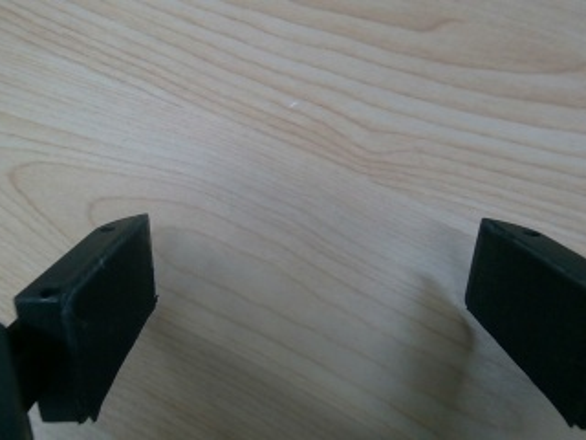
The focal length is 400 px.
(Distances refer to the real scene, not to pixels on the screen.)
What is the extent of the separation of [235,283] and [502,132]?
10.0cm

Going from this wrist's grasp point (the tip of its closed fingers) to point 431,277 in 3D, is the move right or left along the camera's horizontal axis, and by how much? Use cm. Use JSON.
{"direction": "right", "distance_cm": 3.5}

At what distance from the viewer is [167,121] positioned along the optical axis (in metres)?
0.130

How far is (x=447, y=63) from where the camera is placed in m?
0.147

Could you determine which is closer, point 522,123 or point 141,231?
point 141,231

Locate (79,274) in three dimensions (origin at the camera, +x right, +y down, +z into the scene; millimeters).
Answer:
(-35, 9, 63)

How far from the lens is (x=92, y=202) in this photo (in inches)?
4.52

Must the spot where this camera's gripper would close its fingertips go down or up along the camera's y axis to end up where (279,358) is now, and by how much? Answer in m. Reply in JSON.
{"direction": "down", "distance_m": 0.028}

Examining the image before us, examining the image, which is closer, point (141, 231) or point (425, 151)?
point (141, 231)

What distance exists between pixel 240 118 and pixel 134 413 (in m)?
0.091

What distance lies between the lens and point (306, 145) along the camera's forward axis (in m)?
0.128

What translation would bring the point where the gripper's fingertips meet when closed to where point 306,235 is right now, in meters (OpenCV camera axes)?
(0.001, -0.002, 0.001)

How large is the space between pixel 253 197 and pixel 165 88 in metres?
0.053

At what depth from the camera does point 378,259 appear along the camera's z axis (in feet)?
0.367

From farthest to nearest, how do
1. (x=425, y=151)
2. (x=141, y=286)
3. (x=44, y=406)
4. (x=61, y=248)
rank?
(x=425, y=151) > (x=61, y=248) > (x=141, y=286) > (x=44, y=406)

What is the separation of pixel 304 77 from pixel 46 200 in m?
0.093

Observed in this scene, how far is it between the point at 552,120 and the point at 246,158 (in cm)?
10.3

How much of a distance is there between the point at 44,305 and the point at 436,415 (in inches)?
3.41

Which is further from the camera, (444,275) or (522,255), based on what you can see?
(444,275)

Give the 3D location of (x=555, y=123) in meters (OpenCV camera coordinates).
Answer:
(0.087, -0.032, 0.137)

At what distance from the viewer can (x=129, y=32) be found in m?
0.148

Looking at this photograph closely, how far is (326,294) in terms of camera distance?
0.107m

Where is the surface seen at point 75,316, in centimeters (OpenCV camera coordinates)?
(-3.3, 1.5, 5.9)

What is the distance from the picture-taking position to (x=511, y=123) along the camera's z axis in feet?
0.446

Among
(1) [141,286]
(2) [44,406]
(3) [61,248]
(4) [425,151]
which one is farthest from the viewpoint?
(4) [425,151]

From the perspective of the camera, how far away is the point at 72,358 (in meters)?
0.059

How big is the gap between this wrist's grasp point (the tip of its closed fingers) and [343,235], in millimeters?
12
